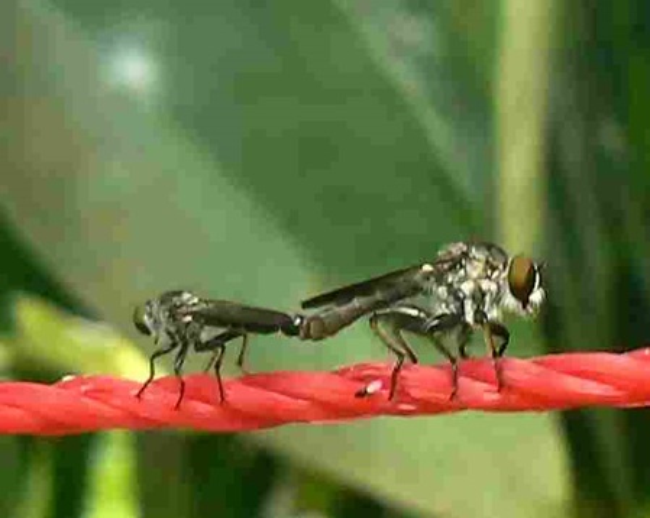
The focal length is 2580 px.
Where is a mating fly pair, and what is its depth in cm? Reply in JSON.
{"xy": [385, 303], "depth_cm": 11.2}
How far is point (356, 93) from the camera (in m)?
0.142
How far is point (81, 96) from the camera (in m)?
0.141
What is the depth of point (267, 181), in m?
0.140
